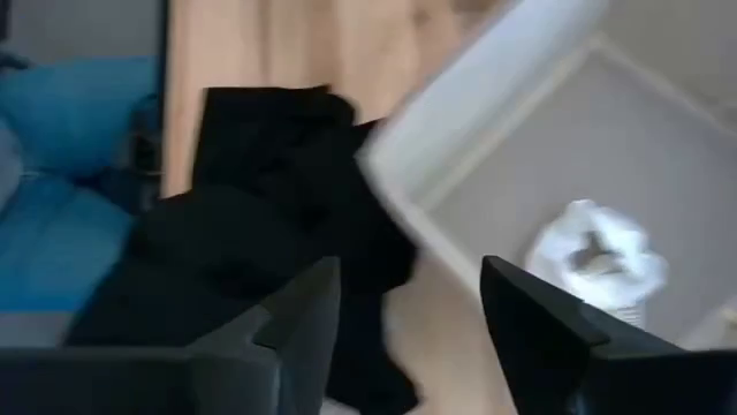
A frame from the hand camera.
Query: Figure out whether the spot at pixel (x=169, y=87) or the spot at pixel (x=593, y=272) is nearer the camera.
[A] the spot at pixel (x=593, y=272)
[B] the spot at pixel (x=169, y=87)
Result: [A] the spot at pixel (x=593, y=272)
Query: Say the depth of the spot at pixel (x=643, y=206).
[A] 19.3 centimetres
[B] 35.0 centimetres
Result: [B] 35.0 centimetres
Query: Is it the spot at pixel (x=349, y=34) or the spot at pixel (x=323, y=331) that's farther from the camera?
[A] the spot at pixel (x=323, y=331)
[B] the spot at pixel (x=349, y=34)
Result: [B] the spot at pixel (x=349, y=34)
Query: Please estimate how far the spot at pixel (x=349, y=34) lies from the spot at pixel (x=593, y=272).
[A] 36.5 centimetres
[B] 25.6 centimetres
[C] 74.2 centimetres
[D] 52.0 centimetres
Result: [A] 36.5 centimetres
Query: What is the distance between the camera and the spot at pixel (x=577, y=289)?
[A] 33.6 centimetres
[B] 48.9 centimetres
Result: [A] 33.6 centimetres
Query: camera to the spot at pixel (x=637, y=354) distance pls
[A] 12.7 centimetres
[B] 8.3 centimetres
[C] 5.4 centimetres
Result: [C] 5.4 centimetres
